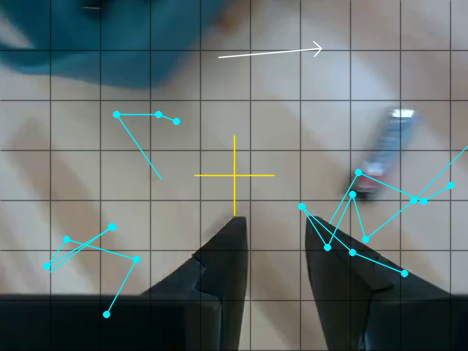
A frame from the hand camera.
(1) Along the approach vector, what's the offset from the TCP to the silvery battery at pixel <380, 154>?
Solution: Around 2.4 inches.
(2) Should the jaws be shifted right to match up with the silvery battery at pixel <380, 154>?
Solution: Yes.
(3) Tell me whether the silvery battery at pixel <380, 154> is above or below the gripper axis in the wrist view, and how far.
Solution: 0.4 inches up.
